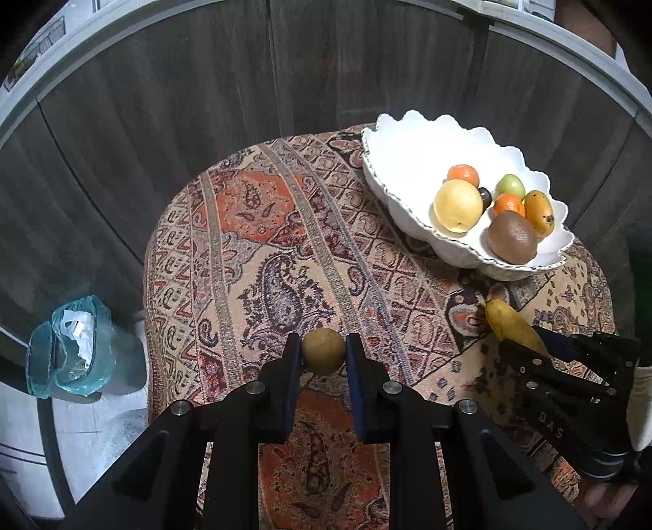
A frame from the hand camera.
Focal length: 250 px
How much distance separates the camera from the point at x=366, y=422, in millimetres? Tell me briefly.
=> The depth of the point at x=366, y=422 is 65 millimetres.
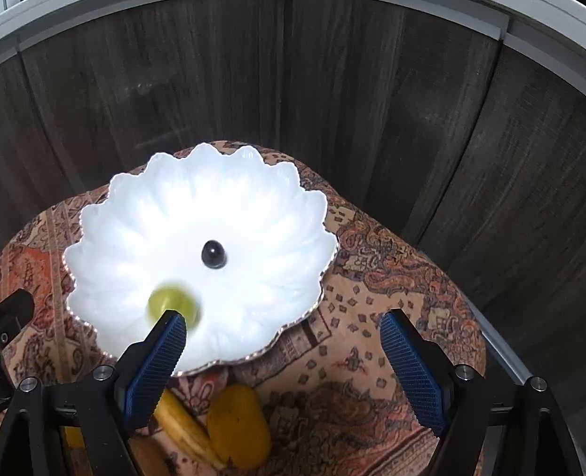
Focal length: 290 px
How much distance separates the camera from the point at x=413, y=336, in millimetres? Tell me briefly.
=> The depth of the point at x=413, y=336 is 91 millimetres.
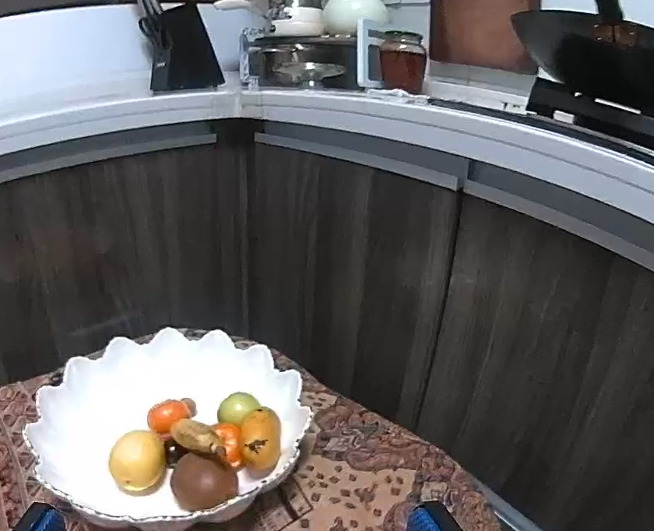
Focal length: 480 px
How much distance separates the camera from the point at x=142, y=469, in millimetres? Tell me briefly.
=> The depth of the point at x=142, y=469 is 378 millimetres.
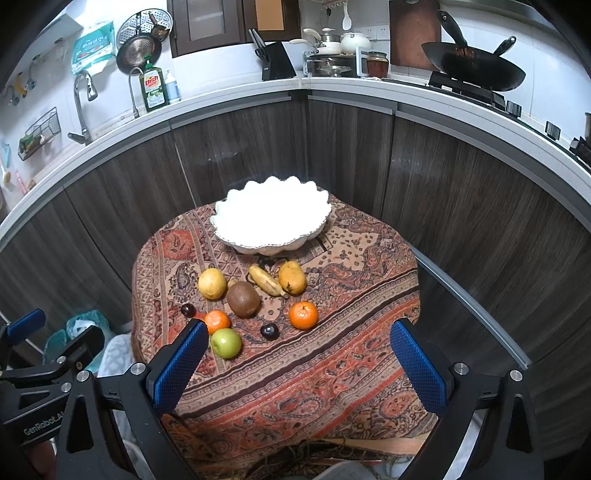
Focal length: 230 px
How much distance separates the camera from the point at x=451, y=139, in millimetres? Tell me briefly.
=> The depth of the point at x=451, y=139 is 321 millimetres.
